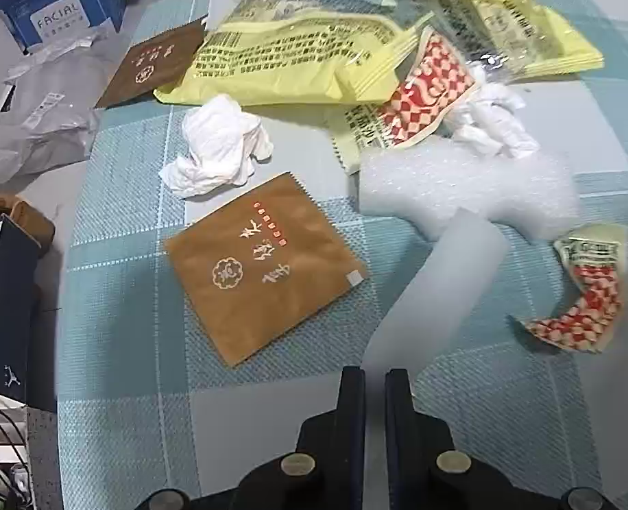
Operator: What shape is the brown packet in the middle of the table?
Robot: Roughly square
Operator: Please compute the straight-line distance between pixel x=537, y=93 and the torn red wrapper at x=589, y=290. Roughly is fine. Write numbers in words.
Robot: twelve centimetres
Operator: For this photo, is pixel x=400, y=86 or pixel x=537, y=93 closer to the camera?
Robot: pixel x=400, y=86
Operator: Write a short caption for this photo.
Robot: Gripper over a table strewn with litter
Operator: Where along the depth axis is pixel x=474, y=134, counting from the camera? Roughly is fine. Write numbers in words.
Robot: fifteen centimetres
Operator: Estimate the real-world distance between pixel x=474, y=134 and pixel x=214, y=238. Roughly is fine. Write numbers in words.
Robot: eleven centimetres
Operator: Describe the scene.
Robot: A table with a blue and white checked cloth is littered with yellow wrappers, brown packets, crumpled white tissues, red-checked wrapper pieces and white foam-like pieces. A black two-fingered gripper reaches in from the bottom edge. Grey plastic bags and a blue box sit off to the left.
